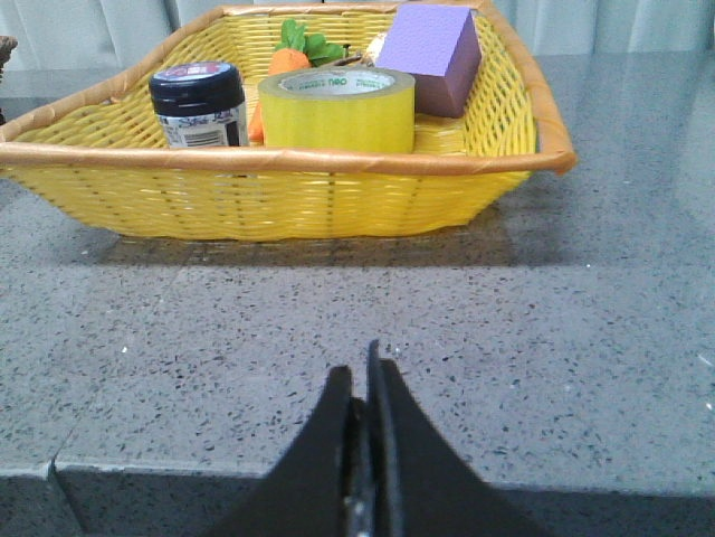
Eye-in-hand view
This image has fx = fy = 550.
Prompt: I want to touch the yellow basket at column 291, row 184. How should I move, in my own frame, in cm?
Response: Left: 3.3 cm, up: 1.2 cm, forward: 15.3 cm.

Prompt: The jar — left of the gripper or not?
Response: Yes.

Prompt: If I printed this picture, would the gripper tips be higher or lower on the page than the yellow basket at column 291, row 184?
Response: Lower.

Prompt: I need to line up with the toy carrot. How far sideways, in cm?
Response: Left: 6.1 cm.

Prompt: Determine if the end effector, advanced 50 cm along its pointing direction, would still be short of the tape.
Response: No.

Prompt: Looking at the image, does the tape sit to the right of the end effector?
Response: No.

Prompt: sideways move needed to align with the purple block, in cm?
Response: Right: 5.5 cm.

